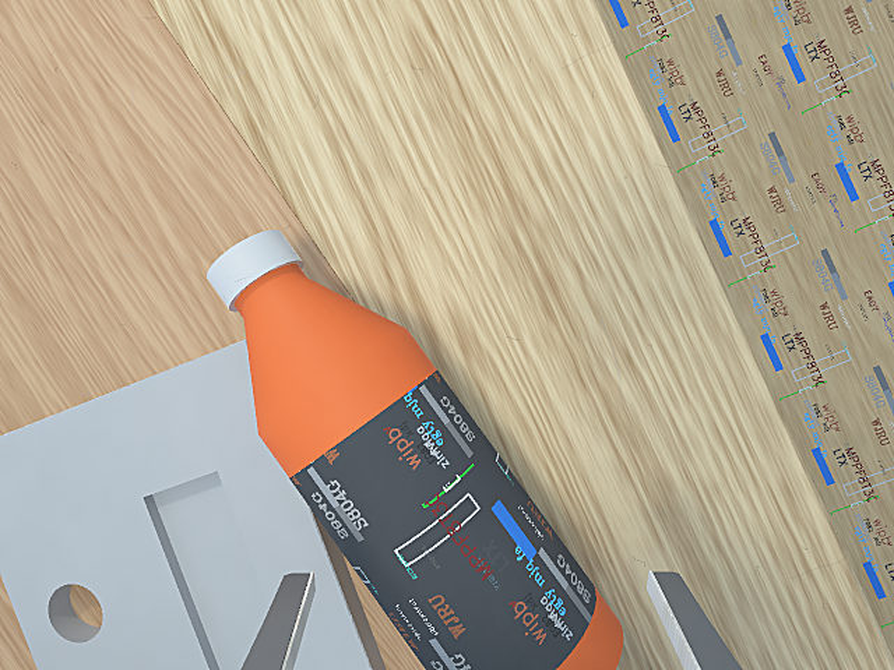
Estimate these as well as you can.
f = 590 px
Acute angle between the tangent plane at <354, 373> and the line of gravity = 58°
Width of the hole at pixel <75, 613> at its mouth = 26 mm
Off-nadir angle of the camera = 9°
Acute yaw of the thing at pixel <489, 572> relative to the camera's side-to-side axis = 54°
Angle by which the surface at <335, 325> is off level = 51°
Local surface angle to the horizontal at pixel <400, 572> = 15°
